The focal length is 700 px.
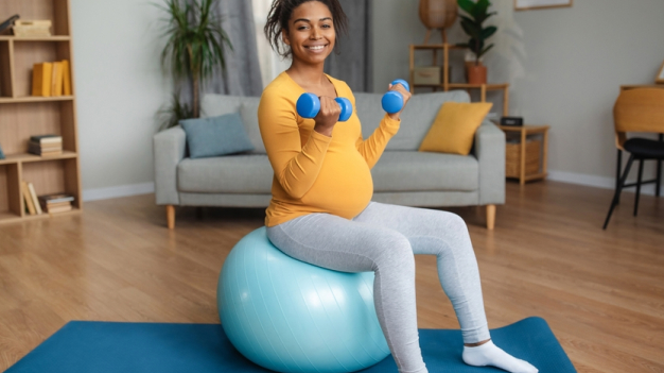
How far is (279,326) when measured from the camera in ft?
6.43

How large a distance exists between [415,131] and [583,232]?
46.8 inches

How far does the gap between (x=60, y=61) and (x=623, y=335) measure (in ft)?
12.2

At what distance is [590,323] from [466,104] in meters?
2.03

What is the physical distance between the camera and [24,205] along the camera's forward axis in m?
4.43

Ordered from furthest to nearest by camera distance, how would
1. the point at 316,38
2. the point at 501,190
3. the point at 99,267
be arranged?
the point at 501,190
the point at 99,267
the point at 316,38

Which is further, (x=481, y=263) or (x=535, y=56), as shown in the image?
(x=535, y=56)

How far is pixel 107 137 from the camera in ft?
16.5

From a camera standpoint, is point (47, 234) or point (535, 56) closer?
point (47, 234)

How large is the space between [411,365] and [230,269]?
62 centimetres

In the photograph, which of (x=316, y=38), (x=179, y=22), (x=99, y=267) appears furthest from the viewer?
(x=179, y=22)

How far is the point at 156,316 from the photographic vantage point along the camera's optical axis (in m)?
2.64

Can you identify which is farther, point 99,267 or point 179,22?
point 179,22

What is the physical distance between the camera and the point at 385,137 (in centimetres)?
219

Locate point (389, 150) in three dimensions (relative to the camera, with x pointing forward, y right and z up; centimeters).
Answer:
(441, 36, 23)

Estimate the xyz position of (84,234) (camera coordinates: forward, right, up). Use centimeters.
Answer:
(396, -141, -27)

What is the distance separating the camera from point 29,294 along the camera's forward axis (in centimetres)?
289

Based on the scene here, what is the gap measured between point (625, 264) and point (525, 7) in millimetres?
2920

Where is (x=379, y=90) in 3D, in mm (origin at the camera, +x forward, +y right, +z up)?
(6663, 448, 907)

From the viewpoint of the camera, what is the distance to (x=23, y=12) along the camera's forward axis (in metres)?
4.44

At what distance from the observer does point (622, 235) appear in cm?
377

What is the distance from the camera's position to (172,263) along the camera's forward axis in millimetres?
3361

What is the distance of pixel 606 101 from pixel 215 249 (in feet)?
10.3
